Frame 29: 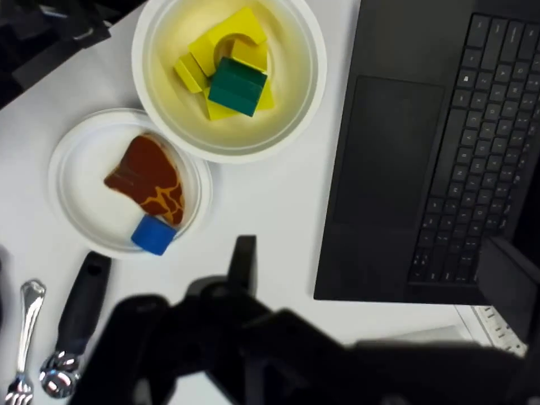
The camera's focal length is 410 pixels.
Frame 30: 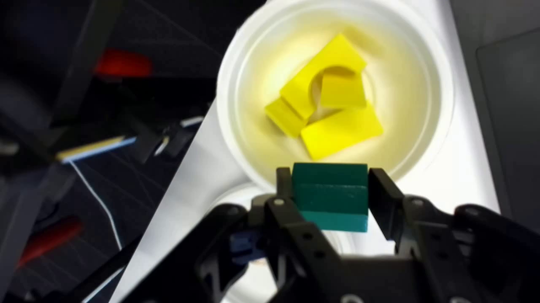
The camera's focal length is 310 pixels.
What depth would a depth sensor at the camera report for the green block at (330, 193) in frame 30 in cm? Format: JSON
{"result_cm": 16.5}
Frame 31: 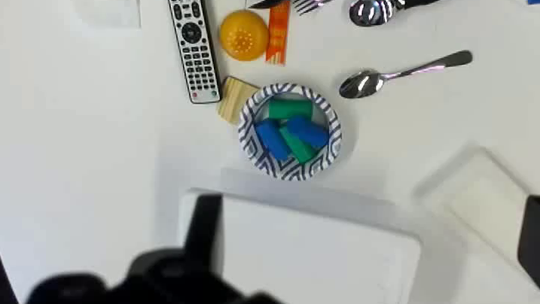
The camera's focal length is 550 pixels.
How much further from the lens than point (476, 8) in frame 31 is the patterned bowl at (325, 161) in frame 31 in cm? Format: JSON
{"result_cm": 11.3}
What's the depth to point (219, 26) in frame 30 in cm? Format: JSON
{"result_cm": 102.8}
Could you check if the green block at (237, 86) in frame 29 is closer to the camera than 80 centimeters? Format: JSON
{"result": true}
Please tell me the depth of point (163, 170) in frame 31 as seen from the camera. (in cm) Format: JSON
{"result_cm": 91.7}
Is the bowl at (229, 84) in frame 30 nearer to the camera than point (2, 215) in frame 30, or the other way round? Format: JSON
{"result": "point (2, 215) in frame 30"}
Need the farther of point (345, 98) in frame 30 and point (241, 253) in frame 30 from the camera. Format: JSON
{"result": "point (345, 98) in frame 30"}
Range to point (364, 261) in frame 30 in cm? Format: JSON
{"result_cm": 9.5}
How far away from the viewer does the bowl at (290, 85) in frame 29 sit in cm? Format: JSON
{"result_cm": 37.8}
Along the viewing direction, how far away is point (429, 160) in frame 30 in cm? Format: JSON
{"result_cm": 20.4}
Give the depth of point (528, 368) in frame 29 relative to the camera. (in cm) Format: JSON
{"result_cm": 7.5}
